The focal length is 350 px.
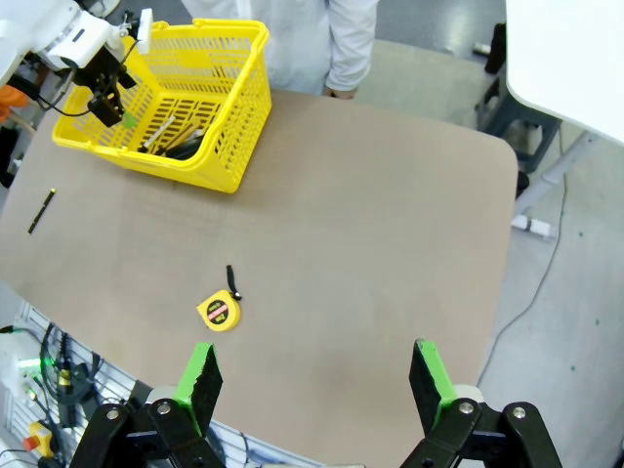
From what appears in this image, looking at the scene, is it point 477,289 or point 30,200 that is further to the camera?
point 30,200

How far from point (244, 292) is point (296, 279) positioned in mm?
86

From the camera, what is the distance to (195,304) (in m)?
0.562

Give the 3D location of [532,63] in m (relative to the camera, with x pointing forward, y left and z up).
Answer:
(0.602, -0.478, 0.375)

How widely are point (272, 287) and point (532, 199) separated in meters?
1.014

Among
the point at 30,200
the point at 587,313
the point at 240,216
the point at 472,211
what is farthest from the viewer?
the point at 587,313

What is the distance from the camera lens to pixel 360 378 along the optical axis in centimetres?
49.2

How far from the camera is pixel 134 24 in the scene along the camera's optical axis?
37.8 cm

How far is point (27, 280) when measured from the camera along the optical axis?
2.112ft

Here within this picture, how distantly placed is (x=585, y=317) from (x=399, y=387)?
1325 mm

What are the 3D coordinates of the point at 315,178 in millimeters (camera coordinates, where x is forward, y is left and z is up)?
(586, -6, 93)

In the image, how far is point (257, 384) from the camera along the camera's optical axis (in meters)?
0.512

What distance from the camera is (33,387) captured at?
67.0cm

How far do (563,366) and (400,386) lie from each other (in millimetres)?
1237

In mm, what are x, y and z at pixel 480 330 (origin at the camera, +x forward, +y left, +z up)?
(482, -256, -145)

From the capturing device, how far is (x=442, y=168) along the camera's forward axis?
557 millimetres

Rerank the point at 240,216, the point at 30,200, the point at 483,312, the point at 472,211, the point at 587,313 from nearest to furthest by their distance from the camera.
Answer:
the point at 483,312, the point at 472,211, the point at 240,216, the point at 30,200, the point at 587,313

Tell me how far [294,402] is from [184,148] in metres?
0.455

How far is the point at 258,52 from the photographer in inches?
17.60

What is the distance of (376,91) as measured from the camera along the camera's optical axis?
1.707m

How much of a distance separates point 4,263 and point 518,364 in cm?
181.2

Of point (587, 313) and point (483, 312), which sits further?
point (587, 313)

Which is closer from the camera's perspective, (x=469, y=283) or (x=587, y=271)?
(x=469, y=283)
